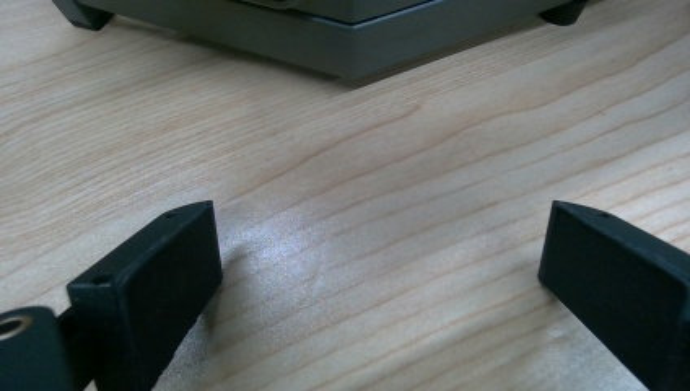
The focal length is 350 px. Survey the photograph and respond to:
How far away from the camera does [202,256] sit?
0.270 feet

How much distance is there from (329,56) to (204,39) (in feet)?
0.223

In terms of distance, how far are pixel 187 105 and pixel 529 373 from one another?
143mm

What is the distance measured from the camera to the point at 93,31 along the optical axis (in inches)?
6.14

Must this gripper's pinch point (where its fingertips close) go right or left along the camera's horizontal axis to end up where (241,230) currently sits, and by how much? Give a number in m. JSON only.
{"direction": "left", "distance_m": 0.042}

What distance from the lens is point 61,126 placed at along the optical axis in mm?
131

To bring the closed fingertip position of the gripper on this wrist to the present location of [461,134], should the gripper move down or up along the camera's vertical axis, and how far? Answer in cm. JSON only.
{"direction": "up", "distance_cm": 3.0}

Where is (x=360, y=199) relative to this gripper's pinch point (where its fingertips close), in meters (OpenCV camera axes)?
(-0.005, -0.006, 0.002)

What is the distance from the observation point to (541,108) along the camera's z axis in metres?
0.134

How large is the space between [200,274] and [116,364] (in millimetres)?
24

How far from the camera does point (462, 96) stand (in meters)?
0.137

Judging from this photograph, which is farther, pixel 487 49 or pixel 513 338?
pixel 487 49

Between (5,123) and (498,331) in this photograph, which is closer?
(498,331)

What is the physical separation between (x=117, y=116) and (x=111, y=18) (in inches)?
2.41

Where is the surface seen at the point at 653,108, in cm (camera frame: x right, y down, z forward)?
(11.7, -3.3, 13.4)

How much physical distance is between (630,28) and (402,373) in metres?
0.176

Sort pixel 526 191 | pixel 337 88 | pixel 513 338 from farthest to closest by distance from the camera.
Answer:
pixel 337 88 > pixel 526 191 > pixel 513 338

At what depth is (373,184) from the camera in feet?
0.388

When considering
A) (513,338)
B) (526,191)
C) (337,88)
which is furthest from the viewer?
(337,88)

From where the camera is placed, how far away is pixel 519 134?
12.8 centimetres

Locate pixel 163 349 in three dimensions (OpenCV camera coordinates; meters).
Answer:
(-0.036, 0.031, 0.070)

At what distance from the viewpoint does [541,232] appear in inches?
4.33

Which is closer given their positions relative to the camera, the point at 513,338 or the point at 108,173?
the point at 513,338

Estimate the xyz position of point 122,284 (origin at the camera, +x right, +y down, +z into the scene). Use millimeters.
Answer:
(-37, 15, 59)

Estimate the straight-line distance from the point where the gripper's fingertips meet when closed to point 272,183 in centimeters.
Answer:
3.6

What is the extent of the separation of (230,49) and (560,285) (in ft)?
0.481

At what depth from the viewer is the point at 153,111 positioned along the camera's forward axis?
0.134 metres
